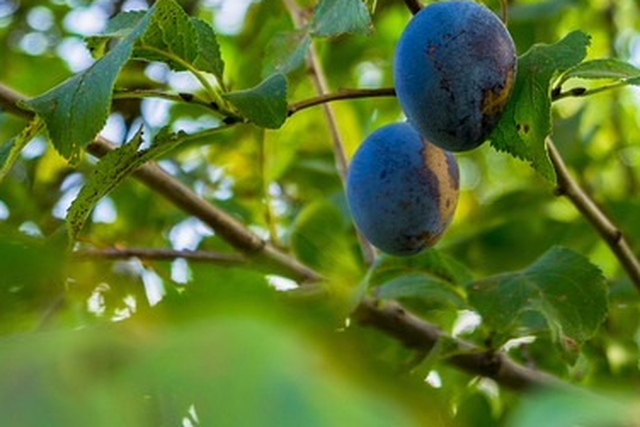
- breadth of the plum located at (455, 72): 1.2 in.
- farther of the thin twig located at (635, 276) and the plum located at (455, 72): The thin twig.
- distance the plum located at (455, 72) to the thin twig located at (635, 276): 4.9 in.
